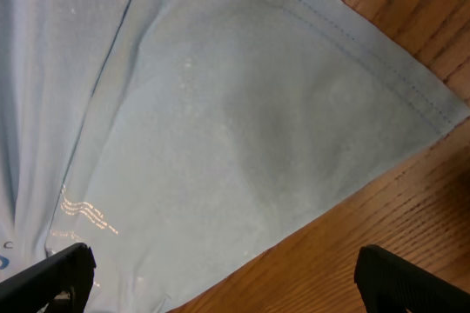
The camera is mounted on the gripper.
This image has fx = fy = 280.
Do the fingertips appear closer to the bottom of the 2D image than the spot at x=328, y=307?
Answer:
no
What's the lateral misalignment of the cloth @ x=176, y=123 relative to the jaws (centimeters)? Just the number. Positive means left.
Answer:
3.3
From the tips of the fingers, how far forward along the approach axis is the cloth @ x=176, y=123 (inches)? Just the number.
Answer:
4.3
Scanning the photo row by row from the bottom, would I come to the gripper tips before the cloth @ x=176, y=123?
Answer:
yes
